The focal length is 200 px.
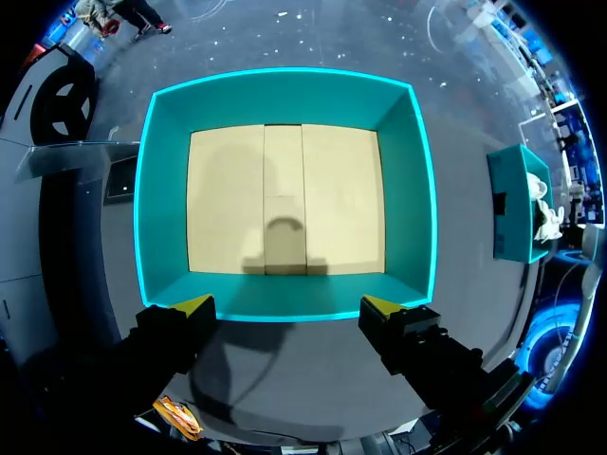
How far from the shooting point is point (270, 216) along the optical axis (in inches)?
12.93

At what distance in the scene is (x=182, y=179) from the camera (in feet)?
1.012

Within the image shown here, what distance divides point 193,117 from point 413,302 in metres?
0.423

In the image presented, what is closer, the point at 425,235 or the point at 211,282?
the point at 425,235

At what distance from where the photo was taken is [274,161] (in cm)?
32.7

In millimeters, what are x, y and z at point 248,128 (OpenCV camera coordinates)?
(-83, -174, 323)

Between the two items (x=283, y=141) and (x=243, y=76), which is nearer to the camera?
(x=243, y=76)

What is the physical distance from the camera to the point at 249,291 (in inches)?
10.10

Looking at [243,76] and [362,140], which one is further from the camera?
[362,140]

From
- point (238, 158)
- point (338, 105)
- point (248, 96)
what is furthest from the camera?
point (238, 158)

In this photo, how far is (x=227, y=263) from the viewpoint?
0.327 meters

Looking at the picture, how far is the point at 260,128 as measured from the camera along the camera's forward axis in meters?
0.324

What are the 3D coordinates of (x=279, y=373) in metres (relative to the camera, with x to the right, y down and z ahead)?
(-0.034, 0.308, 0.337)

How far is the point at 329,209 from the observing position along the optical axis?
331mm

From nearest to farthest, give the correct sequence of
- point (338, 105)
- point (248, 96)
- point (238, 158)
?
point (248, 96), point (338, 105), point (238, 158)

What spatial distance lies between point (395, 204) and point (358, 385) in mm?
413

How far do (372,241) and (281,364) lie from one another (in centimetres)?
30.3

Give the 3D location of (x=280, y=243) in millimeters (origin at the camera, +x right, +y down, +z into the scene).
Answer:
(-25, 28, 329)

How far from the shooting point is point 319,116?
298mm

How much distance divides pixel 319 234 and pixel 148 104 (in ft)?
1.648

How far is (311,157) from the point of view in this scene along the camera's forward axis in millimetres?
329

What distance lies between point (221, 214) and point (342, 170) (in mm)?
221

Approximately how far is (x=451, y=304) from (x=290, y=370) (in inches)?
15.91
